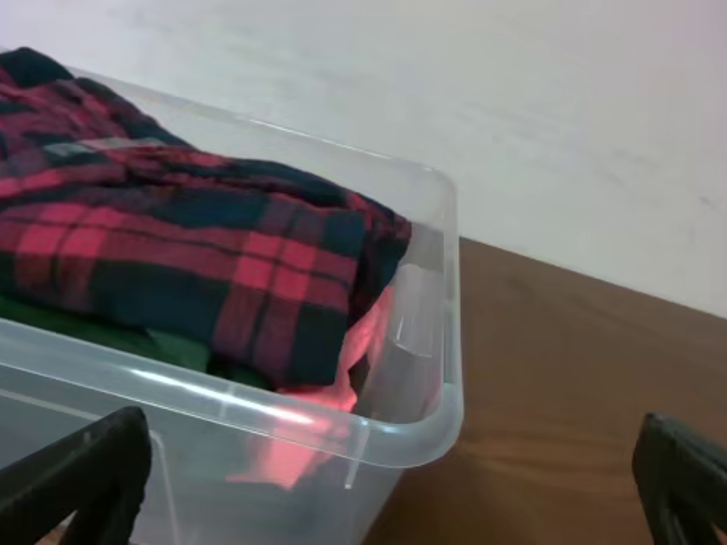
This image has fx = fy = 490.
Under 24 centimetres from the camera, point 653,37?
no

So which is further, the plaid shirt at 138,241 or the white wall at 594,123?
the white wall

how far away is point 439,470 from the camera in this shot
roughly 31.0 centimetres

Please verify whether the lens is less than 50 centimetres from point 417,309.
yes

